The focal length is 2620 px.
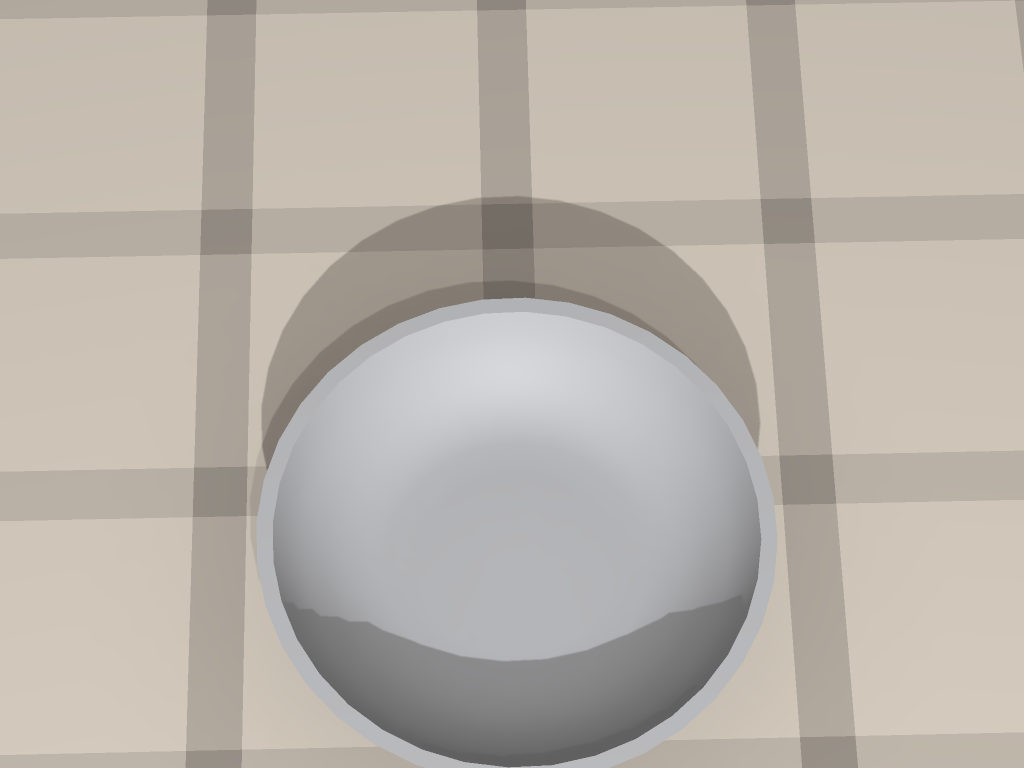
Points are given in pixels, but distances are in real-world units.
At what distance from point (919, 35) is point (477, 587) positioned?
15.5 centimetres

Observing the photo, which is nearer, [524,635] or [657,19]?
[524,635]

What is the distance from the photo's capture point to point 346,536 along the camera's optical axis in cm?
49.5

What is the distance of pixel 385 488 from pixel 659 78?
0.109 metres

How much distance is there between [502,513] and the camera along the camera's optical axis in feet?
1.640

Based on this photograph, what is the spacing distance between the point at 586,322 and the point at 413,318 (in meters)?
0.033

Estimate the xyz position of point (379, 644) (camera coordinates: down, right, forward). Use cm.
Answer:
(4.8, -2.5, 48.7)

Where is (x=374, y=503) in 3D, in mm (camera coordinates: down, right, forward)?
(23, -26, 500)

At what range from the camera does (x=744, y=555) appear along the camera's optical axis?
0.484 m

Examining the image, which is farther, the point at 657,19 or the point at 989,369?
the point at 657,19

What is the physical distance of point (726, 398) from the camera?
49.2 cm

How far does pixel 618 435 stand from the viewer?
504 millimetres

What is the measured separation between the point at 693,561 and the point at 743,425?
27 millimetres

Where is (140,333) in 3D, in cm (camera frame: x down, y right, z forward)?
(-1.0, -7.4, 52.0)

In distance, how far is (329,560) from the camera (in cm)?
49.1

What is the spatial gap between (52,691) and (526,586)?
0.297ft

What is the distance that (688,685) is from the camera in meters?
0.474

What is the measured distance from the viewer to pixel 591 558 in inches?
19.53

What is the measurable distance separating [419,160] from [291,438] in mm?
77

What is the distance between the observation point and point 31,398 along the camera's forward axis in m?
0.514
